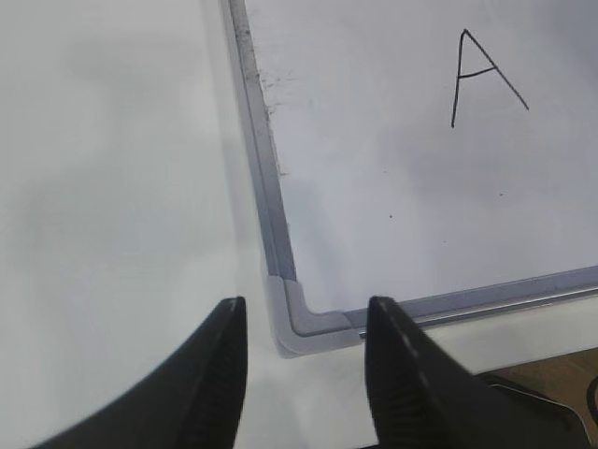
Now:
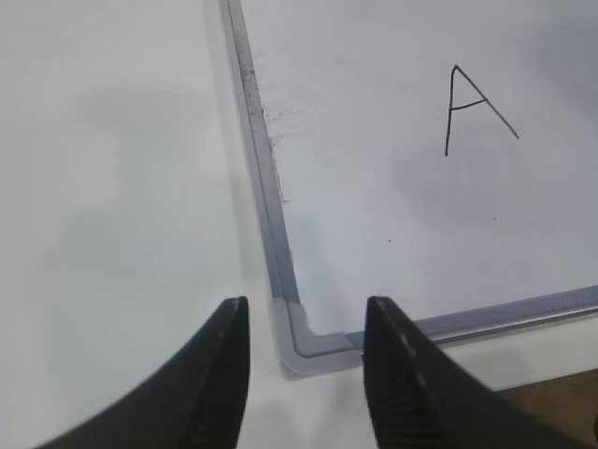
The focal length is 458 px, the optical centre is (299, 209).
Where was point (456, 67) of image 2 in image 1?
[465, 32]
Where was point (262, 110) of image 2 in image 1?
[258, 75]
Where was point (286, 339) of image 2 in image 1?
[283, 317]
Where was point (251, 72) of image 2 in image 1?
[246, 32]
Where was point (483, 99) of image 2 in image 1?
[493, 67]
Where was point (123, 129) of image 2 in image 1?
[110, 92]
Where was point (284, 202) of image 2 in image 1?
[281, 175]
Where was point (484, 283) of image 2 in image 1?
[485, 262]
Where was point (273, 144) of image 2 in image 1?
[270, 112]
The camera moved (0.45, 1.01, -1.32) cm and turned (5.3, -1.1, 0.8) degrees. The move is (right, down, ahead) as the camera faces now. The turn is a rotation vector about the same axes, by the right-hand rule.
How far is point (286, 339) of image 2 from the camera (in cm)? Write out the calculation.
Same point in image 1: (283, 317)
Lens distortion: small
Corrected for the turn = (283, 317) rotated by (-5.3, 1.1, -0.8) degrees = (293, 363)
Shift in y = 363 − 339 = 24 px
Pixels from centre = 363 − 209 = 154 px
Depth = (focal length × move down − pixels from centre × move ahead) / shift = (458 × 1.01 − 154 × (-1.32)) / 24 = (462.58 − (-203.28)) / 24 = 665.86 / 24 = 27.7 cm
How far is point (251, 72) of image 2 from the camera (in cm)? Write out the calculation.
Same point in image 1: (246, 32)
Lens distortion: small
Corrected for the turn = (246, 32) rotated by (-5.3, 1.1, -0.8) degrees = (254, 80)
Shift in y = 80 − 72 = 8 px, too small to triangulate
Depth by eye ≈ 36.5 cm
